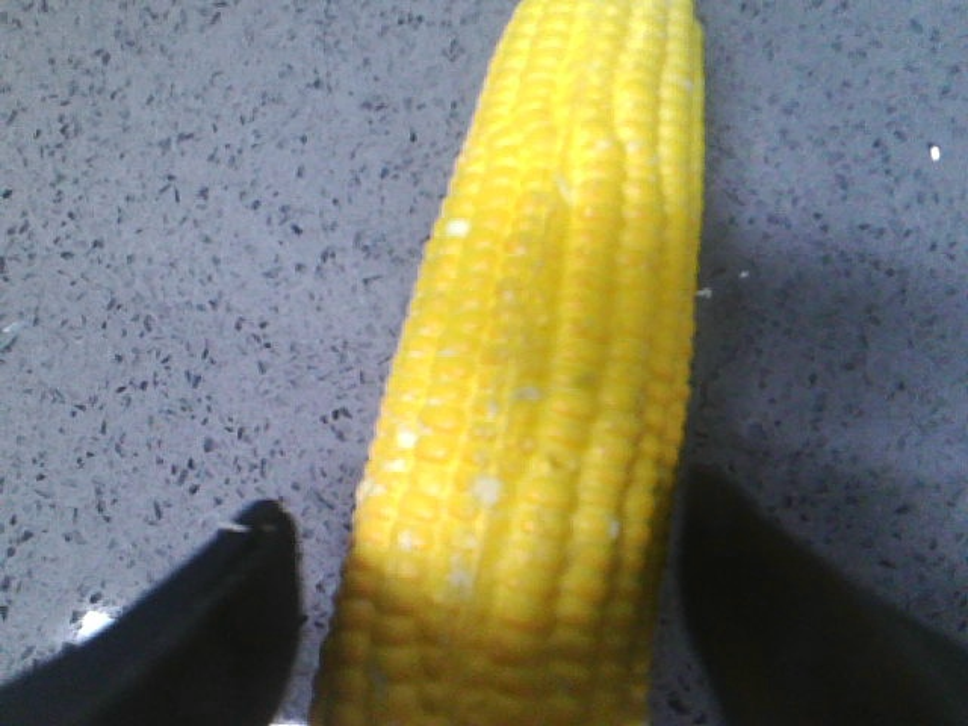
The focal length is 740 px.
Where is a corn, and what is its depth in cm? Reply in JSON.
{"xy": [495, 604], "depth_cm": 10.4}
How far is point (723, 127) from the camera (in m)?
0.165
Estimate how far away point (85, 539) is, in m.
0.150
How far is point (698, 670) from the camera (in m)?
0.137
